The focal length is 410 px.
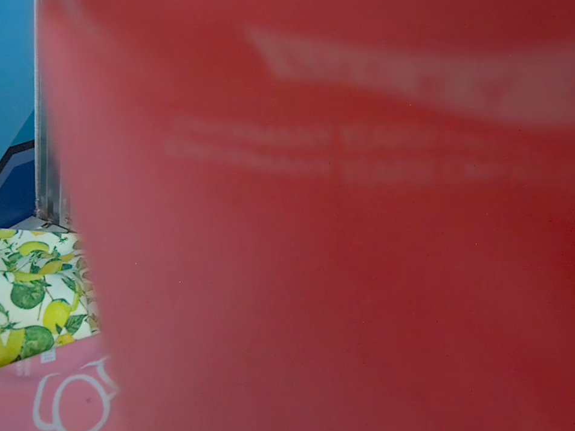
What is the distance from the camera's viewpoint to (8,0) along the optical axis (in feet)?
1.436

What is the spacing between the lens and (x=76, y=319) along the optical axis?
12.18 inches

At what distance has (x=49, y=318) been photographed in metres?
0.297

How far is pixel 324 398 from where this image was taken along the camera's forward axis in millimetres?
122

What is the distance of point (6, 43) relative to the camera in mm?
456
